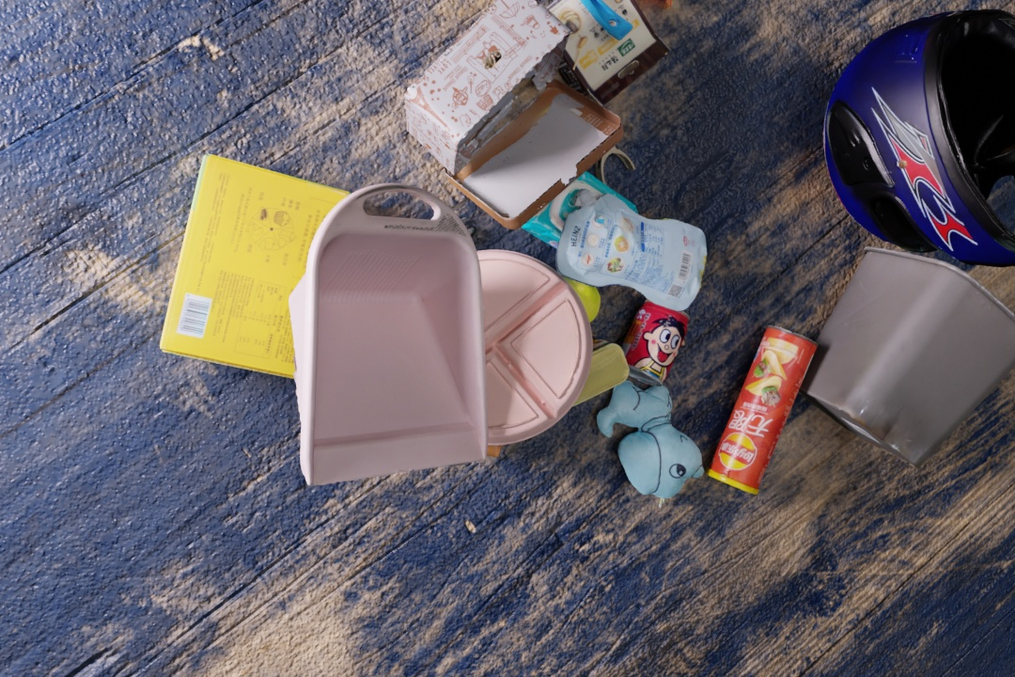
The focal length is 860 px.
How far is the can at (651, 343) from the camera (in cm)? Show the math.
Opposite edges: (671, 309), (635, 383)
True size: about 10.2 cm
Size in the image = sqrt((671 - 635)^2 + (383 - 309)^2) = 82 px
Depth = focal length * true size / size in the image = 860 * 10.2 / 82 = 107.0 cm
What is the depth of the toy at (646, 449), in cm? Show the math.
Opposite edges: (616, 386), (678, 493)
True size: about 15.9 cm
Size in the image = sqrt((678 - 616)^2 + (493 - 386)^2) = 124 px
Depth = focal length * true size / size in the image = 860 * 15.9 / 124 = 110.3 cm
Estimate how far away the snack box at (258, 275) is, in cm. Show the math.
Opposite edges: (275, 171), (224, 365)
True size: about 21.4 cm
Size in the image = sqrt((275 - 224)^2 + (365 - 171)^2) = 201 px
Depth = focal length * true size / size in the image = 860 * 21.4 / 201 = 91.6 cm
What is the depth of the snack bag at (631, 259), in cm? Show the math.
Opposite edges: (563, 227), (703, 274)
True size: about 17.3 cm
Size in the image = sqrt((703 - 563)^2 + (274 - 227)^2) = 148 px
Depth = focal length * true size / size in the image = 860 * 17.3 / 148 = 100.5 cm
